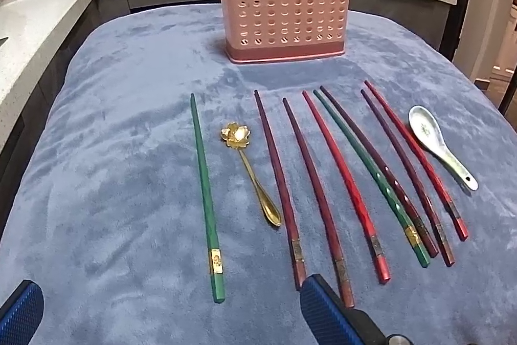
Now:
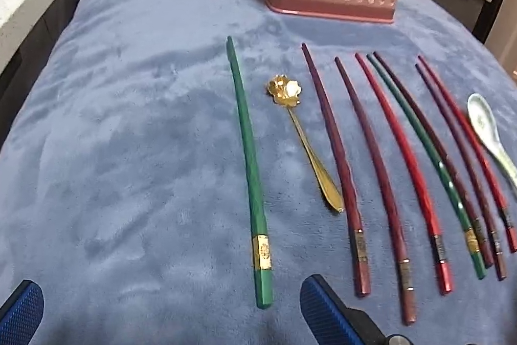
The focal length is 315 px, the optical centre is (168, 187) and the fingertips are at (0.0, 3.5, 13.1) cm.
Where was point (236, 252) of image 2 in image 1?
[196, 264]
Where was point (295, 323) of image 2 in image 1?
[244, 314]
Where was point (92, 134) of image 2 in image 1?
[86, 185]
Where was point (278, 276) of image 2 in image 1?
[230, 278]
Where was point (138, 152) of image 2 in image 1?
[121, 196]
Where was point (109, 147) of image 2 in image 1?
[99, 194]
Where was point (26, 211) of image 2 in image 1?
[38, 246]
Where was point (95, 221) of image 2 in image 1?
[91, 250]
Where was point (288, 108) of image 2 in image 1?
[238, 149]
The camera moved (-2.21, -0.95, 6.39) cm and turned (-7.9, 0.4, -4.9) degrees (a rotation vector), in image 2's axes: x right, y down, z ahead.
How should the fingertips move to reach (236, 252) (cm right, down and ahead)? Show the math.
Match in image 1: (196, 264)
Lens distortion: small
Without the rotation = (196, 264) rotated by (7.9, -0.4, 4.9) degrees = (188, 221)
Disparity in x = 188 − 236 = -48 px
Pixels from centre = 188 − 168 = 20 px
Depth = (focal length × move right − pixels from centre × move ahead) ÷ disparity = (315 × (-2.21) − 20 × 6.39) ÷ (-48) = (-696.15 − 127.8) ÷ (-48) = -823.95 ÷ (-48) = 17.2 cm
Right of the camera ≈ 3.8 cm
Down from the camera ≈ 3.7 cm
Offset = (right, down, depth) − fingertips = (3.8, 3.7, 17.2) − (0.0, 3.5, 13.1) = (3.8, 0.2, 4.1) cm
If I closed now, would that point be between the fingertips? no
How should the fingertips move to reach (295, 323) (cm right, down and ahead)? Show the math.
Match in image 1: (244, 314)
Lens distortion: too large to triangulate
Depth by eye ≈ 14.6 cm
Right of the camera ≈ 6.7 cm
Down from the camera ≈ 7.2 cm
Offset = (right, down, depth) − fingertips = (6.7, 7.2, 14.6) − (0.0, 3.5, 13.1) = (6.7, 3.7, 1.5) cm
If I closed now, would that point be between the fingertips? no
